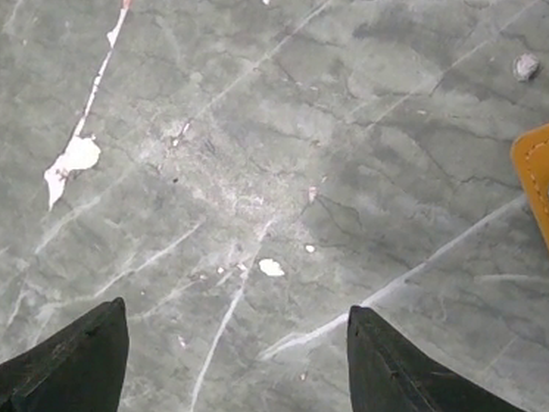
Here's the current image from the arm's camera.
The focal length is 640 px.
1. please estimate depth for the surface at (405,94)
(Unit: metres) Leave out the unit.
0.181
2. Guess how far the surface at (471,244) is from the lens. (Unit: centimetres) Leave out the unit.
18.2
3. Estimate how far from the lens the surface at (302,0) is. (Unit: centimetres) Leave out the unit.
18.7
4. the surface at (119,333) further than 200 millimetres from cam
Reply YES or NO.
NO
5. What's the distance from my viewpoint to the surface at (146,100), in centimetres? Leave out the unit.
21.3
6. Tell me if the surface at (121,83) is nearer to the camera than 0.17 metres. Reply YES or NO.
NO
